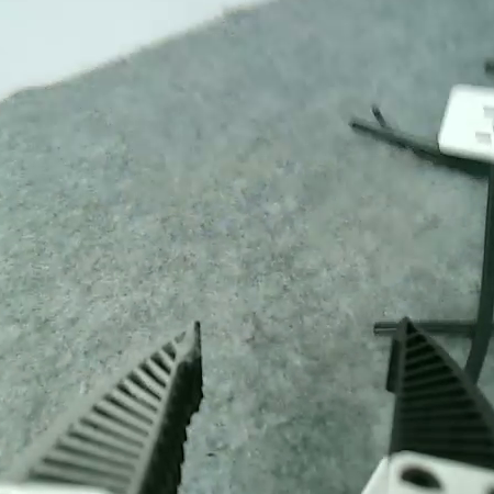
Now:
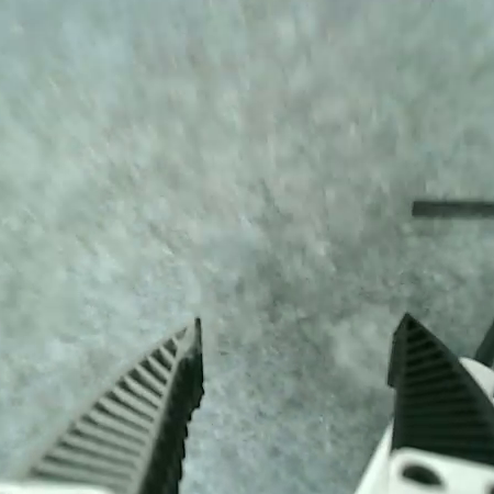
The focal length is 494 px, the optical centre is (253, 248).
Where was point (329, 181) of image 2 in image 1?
[309, 313]
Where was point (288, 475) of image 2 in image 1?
out of view
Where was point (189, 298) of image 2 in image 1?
hidden
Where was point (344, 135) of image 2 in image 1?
[319, 278]
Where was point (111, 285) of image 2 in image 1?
hidden
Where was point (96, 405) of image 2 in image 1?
on the gripper
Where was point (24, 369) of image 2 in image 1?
hidden
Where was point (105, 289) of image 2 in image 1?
hidden
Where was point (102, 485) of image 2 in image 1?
on the gripper
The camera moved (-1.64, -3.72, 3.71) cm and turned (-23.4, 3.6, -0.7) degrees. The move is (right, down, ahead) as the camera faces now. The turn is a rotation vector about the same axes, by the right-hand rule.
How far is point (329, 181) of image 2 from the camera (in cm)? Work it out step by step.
Match in image 1: (309, 313)
Lens distortion: small
With the camera's turn undone = (309, 313) rotated by (23.4, -3.6, 0.7) degrees = (279, 108)
Shift in y = 108 − 181 = -73 px
Pixels from centre = 108 − 248 = -140 px
Depth = (focal length × move down − pixels from centre × move ahead) / shift = (494 × (-3.72) − (-140) × 3.71) / (-73) = (-1837.68 − (-519.4)) / (-73) = -1318.28 / (-73) = 18.1 cm
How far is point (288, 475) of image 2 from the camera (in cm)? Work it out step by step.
Match in image 1: out of view, so can't triangulate
Depth ≈ 15.9 cm
